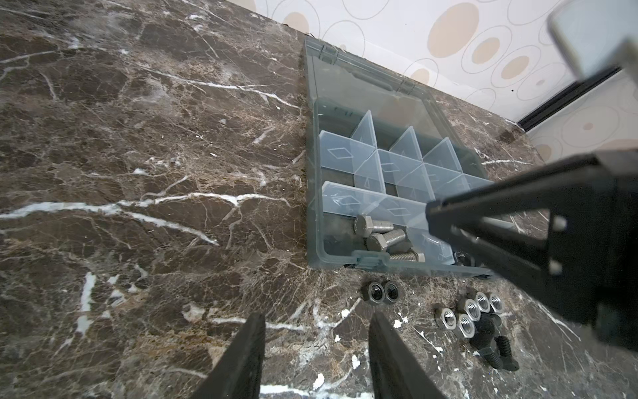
**Question:** Is the marble at (156, 112) farther from the left or right edge of the photo?
**Answer:** right

**Question:** If only the marble at (156, 112) can be moved, which way, left or right, should it go in the camera image to line up with the gripper?
**Answer:** right

